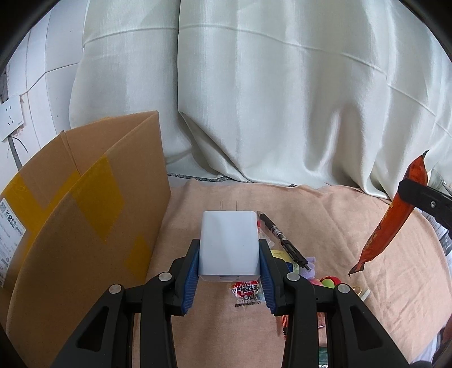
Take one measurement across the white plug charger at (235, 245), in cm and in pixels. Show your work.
Actual size: about 3.8 cm
Edges: (200, 245), (258, 246)
Size in pixels = sqrt((258 - 200)^2 + (246 - 245)^2) = 58 px
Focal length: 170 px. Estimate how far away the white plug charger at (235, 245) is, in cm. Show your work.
Distance = focal length * actual size / size in pixels = 170 * 3.8 / 58 = 11.1 cm
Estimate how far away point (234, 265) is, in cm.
10.2
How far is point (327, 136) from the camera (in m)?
0.30
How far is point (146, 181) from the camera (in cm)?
20.1
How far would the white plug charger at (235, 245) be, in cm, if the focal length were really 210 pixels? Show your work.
Distance = focal length * actual size / size in pixels = 210 * 3.8 / 58 = 13.8 cm
